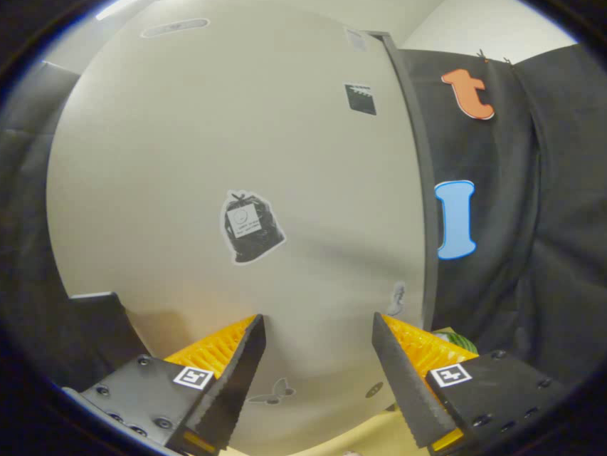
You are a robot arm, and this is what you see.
Please determine how far apart the surface at x=455, y=234 and the surface at x=455, y=125 are. Report lengths in inches. No need to be exact. Answer in JSON.

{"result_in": 18}

does the surface at x=455, y=125 sit further than 10in away from the lens
Answer in JSON.

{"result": true}

How far away does the surface at x=484, y=132 sit from the point where this was shot? Report lengths in inches. No need to be exact. Answer in JSON.

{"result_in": 24}

How far off is the surface at x=494, y=229 from whoever took this picture? Report lengths in inches. No need to be exact. Answer in JSON.

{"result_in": 26}

What's the distance from my viewpoint to the surface at x=480, y=190? Report lengths in inches. No need to be exact. Answer in JSON.

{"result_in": 26}

Tell me the distance between the camera and the surface at x=455, y=234. Report lengths in inches. No need to be exact. Answer in JSON.

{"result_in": 28}

